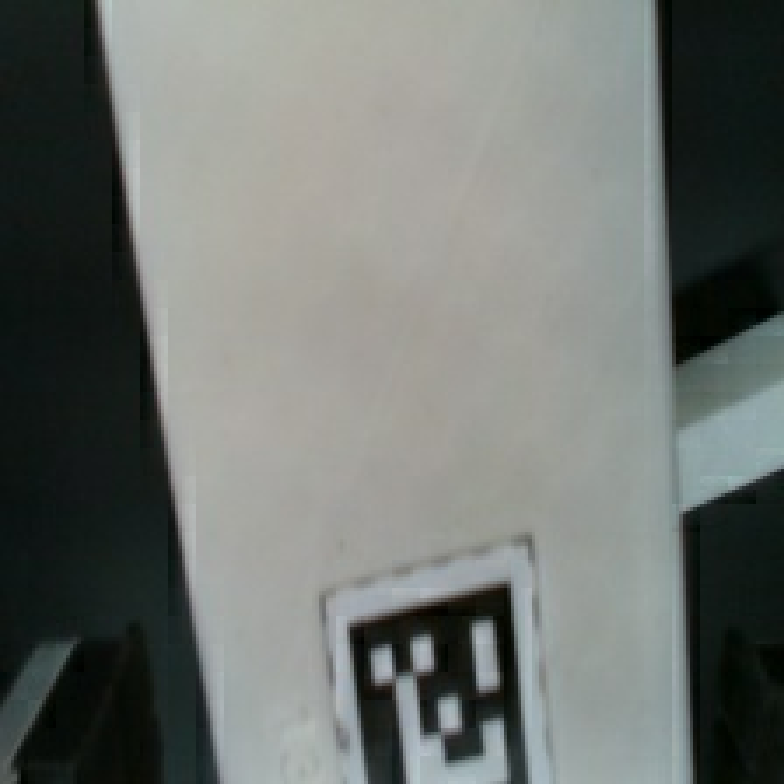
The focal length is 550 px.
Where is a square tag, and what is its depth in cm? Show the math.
Pixel: (435, 666)
Opposite edges: (334, 680), (540, 662)
Size in pixels = sqrt((540 - 334)**2 + (680 - 662)**2) = 207 px
True size ~ 2.7 cm
Depth = focal length * true size / size in pixels = 550 * 2.7 / 207 = 7.2 cm
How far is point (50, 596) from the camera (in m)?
0.294
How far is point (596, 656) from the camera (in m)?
0.070
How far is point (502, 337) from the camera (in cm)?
6.3
